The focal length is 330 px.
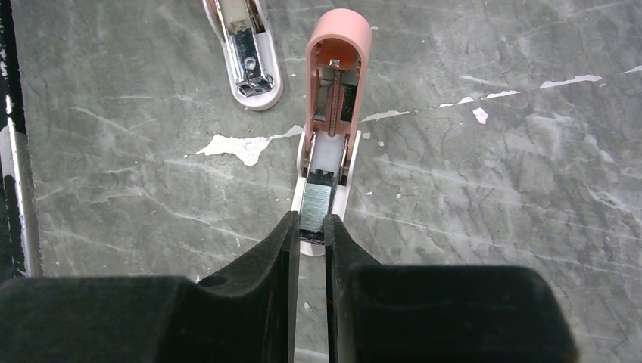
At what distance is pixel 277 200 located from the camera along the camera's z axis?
0.582 ft

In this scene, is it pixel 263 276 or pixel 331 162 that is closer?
pixel 263 276

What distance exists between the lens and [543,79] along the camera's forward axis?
0.556ft

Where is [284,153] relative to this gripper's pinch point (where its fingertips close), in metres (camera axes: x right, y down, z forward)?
(-0.017, -0.033, 0.029)

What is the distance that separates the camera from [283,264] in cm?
8.8

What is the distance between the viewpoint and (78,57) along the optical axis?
190mm

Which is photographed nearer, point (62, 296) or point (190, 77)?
point (62, 296)

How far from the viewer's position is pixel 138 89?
0.611ft

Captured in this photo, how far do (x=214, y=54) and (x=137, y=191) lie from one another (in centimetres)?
8.9

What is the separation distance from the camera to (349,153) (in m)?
0.149

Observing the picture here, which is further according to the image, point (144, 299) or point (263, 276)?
point (263, 276)

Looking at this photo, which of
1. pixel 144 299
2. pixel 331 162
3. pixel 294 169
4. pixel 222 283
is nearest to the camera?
pixel 144 299

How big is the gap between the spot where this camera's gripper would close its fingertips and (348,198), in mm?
32

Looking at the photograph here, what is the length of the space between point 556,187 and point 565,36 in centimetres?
7.9

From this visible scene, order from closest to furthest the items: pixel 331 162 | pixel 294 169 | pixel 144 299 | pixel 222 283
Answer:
pixel 144 299
pixel 222 283
pixel 331 162
pixel 294 169

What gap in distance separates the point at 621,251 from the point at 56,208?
305 millimetres

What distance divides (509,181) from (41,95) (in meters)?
0.268

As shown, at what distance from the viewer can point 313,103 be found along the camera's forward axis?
13.4cm

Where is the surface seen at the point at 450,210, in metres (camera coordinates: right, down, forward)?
(0.064, 0.016, 0.170)

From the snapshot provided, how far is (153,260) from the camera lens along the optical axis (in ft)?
0.595

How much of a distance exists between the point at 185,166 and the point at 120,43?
0.272 ft

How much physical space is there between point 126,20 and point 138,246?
0.429 ft

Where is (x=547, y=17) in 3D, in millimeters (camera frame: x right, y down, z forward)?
(116, -85, 171)

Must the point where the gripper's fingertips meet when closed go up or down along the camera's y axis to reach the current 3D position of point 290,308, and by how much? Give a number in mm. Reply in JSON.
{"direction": "down", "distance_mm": 19}

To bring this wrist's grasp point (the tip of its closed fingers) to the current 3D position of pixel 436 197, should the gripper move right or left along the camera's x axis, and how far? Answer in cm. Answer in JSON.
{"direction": "right", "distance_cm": 6.3}

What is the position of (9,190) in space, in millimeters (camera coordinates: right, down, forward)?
(-184, 6, 189)

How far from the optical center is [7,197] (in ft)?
0.620
